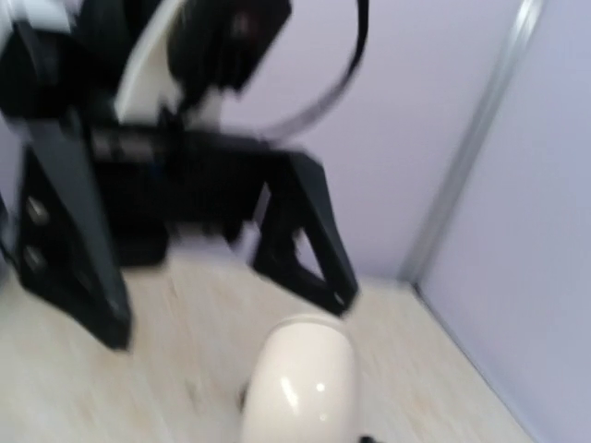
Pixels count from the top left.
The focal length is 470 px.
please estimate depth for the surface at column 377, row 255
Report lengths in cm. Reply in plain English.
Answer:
The surface at column 377, row 255 appears at a camera distance of 92.9 cm.
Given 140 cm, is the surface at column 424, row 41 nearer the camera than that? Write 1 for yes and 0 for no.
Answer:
1
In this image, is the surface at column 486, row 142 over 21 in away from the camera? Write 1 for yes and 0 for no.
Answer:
1
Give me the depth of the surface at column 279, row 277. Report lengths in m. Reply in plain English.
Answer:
Along the camera's viewing axis, the surface at column 279, row 277 is 0.232 m out.
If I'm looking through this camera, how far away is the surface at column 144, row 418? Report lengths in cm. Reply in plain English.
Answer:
The range from the camera to the surface at column 144, row 418 is 44.1 cm.
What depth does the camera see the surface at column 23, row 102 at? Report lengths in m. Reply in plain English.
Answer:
The distance from the camera to the surface at column 23, row 102 is 0.263 m.
